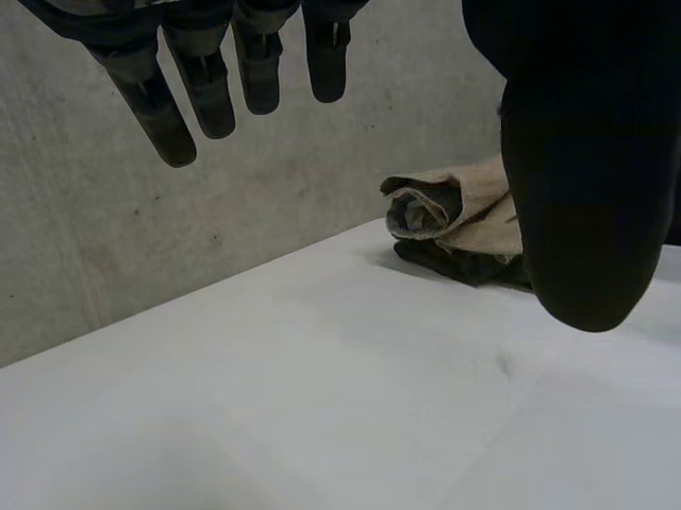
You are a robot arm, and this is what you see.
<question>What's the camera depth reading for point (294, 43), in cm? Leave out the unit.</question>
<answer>76.7</answer>
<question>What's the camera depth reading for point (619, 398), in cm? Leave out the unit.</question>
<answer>34.6</answer>
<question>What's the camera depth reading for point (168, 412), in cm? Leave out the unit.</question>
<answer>40.3</answer>
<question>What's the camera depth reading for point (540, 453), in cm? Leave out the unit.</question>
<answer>30.4</answer>
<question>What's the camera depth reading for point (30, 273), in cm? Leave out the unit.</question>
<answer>54.8</answer>
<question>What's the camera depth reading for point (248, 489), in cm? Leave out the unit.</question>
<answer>30.6</answer>
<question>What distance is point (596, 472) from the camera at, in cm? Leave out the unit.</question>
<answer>28.5</answer>
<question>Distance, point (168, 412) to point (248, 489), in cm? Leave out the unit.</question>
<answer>14.0</answer>
